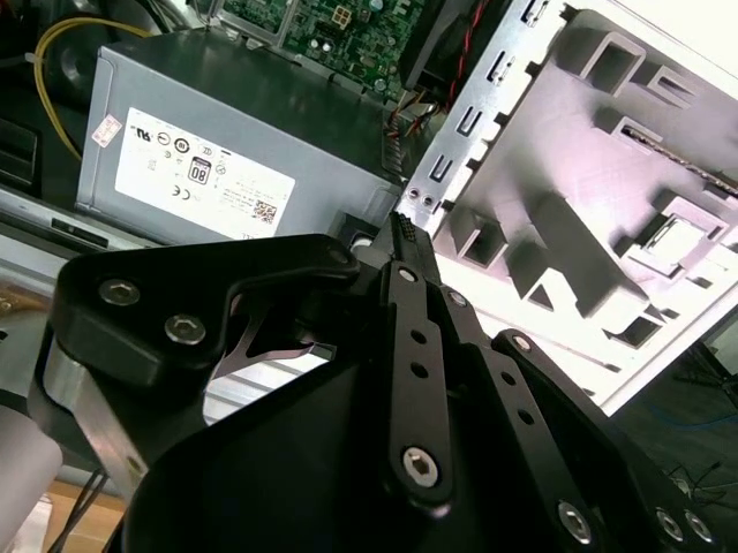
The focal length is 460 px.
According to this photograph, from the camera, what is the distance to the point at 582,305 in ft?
0.89

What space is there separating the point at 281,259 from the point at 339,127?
0.16 metres

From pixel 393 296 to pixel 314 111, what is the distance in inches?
6.71

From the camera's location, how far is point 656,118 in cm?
33.5

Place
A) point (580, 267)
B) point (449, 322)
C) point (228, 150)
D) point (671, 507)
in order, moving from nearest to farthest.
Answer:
point (671, 507), point (449, 322), point (228, 150), point (580, 267)

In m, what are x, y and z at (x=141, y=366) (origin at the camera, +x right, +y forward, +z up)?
(-0.035, 0.071, -0.015)

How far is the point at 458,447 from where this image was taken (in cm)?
8.2

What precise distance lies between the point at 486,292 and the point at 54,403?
15.26 inches

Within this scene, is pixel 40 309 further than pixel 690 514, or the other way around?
pixel 40 309

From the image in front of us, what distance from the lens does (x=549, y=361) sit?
117 mm

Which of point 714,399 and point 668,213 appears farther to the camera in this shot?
point 714,399

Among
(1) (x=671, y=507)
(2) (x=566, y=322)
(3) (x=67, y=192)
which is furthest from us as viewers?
(2) (x=566, y=322)

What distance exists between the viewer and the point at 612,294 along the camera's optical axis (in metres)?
0.25

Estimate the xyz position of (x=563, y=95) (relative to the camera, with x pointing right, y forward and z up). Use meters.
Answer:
(0.142, 0.330, 0.130)

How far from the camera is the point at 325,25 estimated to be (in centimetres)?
29.6

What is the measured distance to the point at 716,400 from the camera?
1.66m

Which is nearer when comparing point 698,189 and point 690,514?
point 690,514

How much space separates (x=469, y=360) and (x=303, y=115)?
17.2 centimetres

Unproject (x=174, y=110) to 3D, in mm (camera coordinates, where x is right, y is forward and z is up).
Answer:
(-84, 196, 71)

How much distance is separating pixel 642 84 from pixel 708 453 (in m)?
2.11

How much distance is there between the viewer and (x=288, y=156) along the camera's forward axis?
206 millimetres

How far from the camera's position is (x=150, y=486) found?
5.6 cm

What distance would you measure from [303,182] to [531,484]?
169 mm
